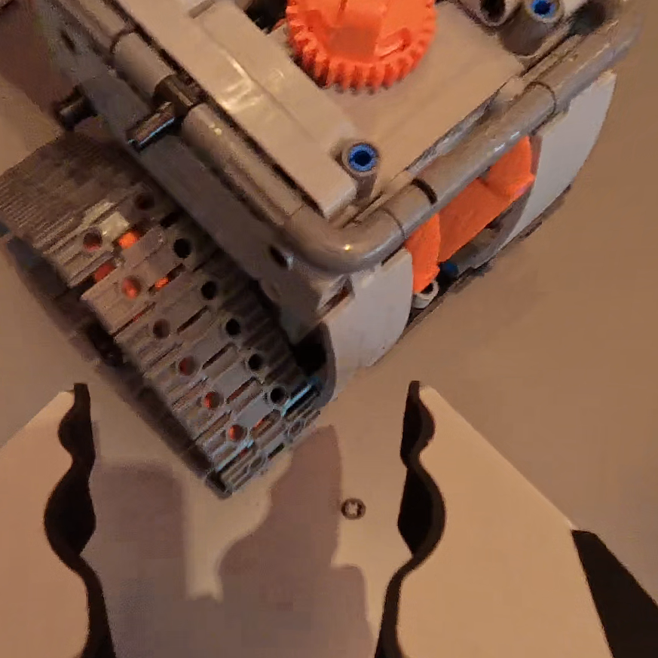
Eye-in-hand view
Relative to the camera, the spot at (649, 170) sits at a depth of 28.2 cm.
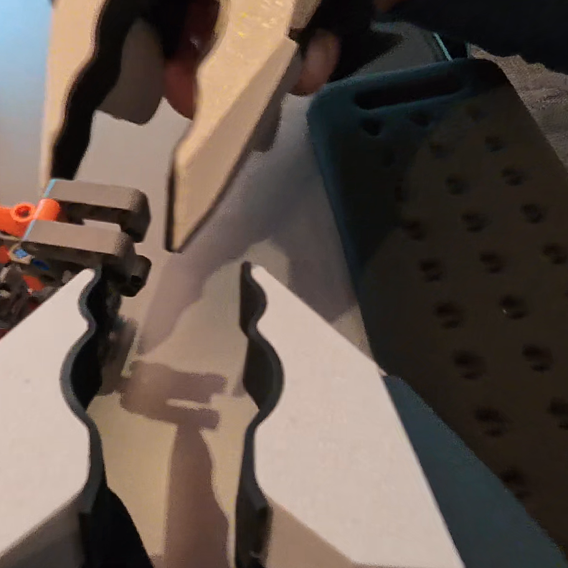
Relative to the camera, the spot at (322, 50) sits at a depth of 16.6 cm.
